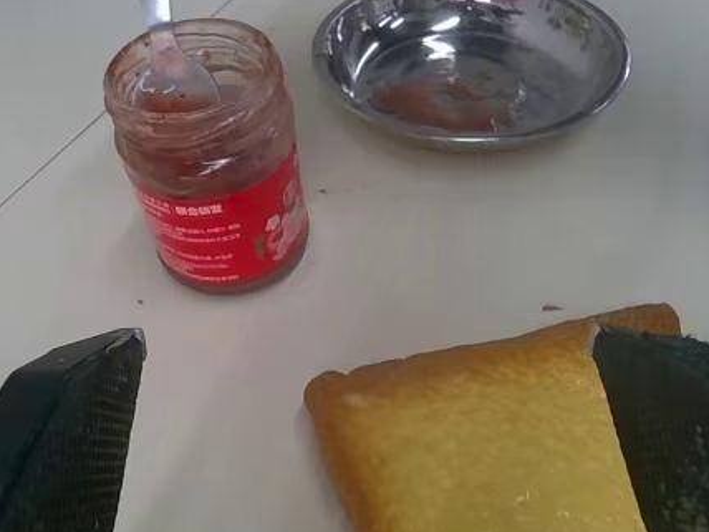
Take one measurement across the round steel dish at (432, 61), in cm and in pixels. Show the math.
Real size: about 13.7 cm
Endpoints: (315, 61), (628, 61)
Size in the image = 628 - 315 = 313 px
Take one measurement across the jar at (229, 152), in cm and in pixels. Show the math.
Real size: about 5.3 cm
Endpoints: (130, 176), (294, 137)
Size in the image = sqrt((294 - 130)^2 + (176 - 137)^2) = 169 px
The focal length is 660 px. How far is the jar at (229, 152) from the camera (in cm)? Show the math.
Distance from the camera = focal length * real size / size in the image = 660 * 5.3 / 169 = 20.7 cm
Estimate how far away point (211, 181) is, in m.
0.198
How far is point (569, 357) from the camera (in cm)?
18.6
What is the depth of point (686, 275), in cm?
23.3
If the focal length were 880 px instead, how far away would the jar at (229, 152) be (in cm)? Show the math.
Distance from the camera = focal length * real size / size in the image = 880 * 5.3 / 169 = 27.6 cm
